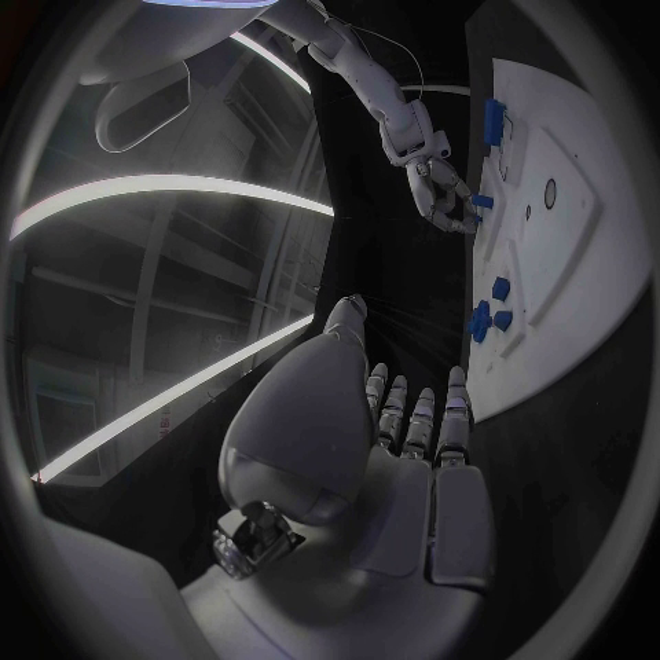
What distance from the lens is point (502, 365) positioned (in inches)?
5.47

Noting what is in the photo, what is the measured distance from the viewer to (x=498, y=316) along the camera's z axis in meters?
0.134

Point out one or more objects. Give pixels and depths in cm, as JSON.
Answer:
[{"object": "small blue peg", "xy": [481, 202], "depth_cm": 19.4}]

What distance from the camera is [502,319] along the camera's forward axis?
131mm
